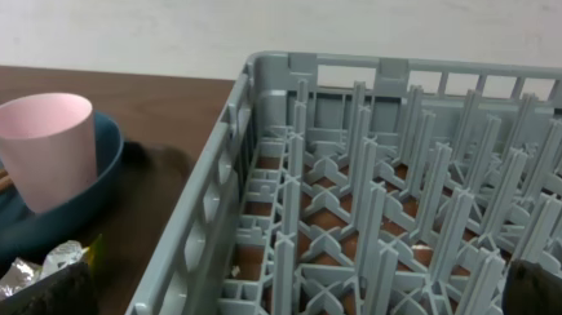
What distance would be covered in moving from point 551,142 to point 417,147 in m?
0.11

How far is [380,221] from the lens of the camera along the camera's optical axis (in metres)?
0.26

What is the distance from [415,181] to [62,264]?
286 mm

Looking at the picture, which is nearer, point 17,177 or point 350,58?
point 17,177

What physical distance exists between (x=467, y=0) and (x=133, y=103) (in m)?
0.44

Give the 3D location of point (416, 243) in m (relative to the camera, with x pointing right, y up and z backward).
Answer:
(0.108, -0.068, -0.333)

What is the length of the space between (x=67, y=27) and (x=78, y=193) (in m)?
0.36

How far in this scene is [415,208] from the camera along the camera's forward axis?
367 millimetres

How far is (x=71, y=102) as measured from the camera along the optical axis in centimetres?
34.6

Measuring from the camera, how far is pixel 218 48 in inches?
22.90

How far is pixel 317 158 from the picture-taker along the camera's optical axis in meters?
0.41

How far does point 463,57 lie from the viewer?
1.788 feet

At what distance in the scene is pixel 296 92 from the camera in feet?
1.42

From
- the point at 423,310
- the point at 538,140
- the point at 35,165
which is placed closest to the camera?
the point at 423,310

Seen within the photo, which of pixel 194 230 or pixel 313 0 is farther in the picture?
pixel 313 0

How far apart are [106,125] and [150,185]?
0.225 ft

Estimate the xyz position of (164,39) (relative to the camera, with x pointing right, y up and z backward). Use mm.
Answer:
(-162, 165, -584)

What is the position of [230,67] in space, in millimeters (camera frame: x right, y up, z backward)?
(-71, 128, -595)

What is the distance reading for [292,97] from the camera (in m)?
0.43

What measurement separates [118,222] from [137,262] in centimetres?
5.2

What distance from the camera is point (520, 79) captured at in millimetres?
400

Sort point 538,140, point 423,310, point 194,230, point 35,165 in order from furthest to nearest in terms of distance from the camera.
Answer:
point 538,140
point 35,165
point 423,310
point 194,230
